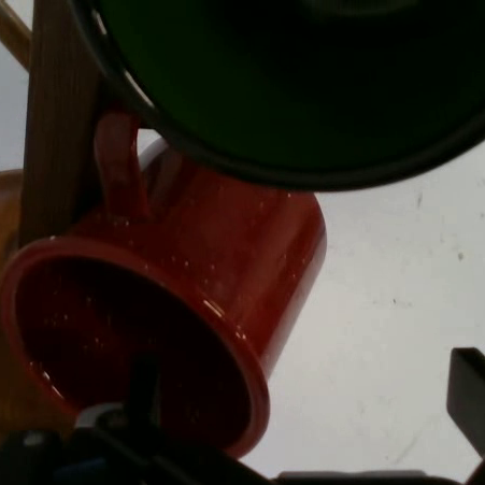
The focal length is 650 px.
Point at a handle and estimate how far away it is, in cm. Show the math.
Location: (123, 183)
Endpoints: (113, 111), (126, 218)
Span in the image = √((126 − 113)² + (218 − 111)²) = 108 px
True span ≈ 3.3 cm
Depth = focal length × true span / span in the image = 650 × 3.3 / 108 = 19.9 cm
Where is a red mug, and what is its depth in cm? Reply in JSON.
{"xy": [193, 269], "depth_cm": 19.0}
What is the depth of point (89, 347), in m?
0.259
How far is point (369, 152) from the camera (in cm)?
13.0
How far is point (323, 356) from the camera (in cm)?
33.9
